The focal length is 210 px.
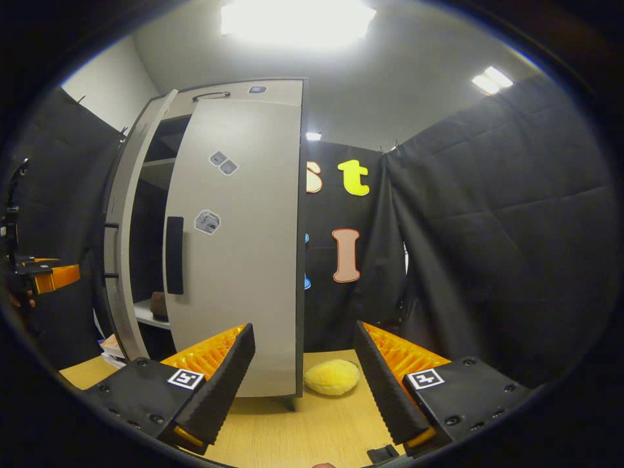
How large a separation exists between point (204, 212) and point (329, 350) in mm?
1030

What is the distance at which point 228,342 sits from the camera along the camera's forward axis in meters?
0.111

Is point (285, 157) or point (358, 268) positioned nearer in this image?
point (285, 157)

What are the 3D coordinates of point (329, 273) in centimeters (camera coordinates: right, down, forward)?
(8.8, 21.7, 99.2)

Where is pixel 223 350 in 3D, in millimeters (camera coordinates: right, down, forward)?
(-54, 81, 101)

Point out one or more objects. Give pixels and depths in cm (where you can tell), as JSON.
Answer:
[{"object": "brown shoe", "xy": [158, 304], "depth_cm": 37.3}, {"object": "wooden table", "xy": [292, 432]}]

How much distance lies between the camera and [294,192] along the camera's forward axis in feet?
1.176

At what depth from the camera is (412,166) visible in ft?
3.173

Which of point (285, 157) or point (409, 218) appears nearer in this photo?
point (285, 157)

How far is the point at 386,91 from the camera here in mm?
1017

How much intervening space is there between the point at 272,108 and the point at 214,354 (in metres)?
0.480

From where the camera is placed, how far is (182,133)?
19.37 inches

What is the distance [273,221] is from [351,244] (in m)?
0.750

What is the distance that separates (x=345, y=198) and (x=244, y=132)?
2.637 feet

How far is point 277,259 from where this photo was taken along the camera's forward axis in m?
0.334

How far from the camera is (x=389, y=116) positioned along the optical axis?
1.156 m

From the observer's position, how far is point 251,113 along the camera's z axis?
1.154 ft

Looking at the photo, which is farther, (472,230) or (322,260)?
(322,260)
